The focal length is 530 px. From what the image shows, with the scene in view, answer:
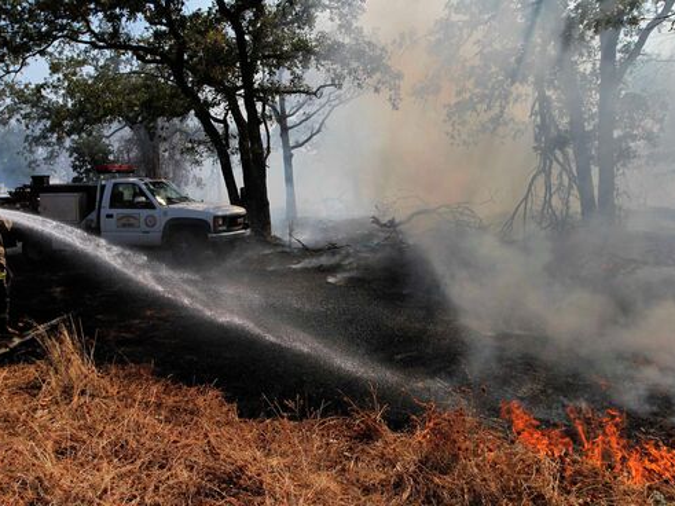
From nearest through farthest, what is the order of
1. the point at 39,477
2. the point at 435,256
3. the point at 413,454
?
the point at 39,477 < the point at 413,454 < the point at 435,256

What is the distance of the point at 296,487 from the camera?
10.5 ft

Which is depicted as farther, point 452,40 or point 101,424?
point 452,40

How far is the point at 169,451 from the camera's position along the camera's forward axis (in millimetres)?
3535

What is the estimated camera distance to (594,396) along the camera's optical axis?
492cm

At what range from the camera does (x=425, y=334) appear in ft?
21.7

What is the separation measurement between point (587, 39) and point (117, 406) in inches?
444

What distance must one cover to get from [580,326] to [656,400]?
80.4 inches

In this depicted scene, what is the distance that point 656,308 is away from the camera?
23.5 feet

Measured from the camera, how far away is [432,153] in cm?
2405

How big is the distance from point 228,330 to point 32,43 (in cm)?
1004

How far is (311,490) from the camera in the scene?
3129mm

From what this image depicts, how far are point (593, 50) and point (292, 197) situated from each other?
17612mm

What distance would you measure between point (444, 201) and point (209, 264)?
1303 centimetres

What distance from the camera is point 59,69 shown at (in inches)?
517

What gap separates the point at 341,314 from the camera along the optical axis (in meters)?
7.47

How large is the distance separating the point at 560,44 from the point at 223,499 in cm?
1172

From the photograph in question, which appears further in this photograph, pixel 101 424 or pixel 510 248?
pixel 510 248

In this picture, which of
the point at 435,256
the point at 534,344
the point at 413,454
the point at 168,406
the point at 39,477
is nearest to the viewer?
the point at 39,477

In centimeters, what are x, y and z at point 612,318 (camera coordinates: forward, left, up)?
(704, -353, -84)

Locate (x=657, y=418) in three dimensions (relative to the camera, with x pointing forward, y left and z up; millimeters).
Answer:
(4552, -2641, -1372)

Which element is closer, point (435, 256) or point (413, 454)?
point (413, 454)

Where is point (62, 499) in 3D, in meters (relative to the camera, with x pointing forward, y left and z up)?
(2.86, 1.55, -1.40)
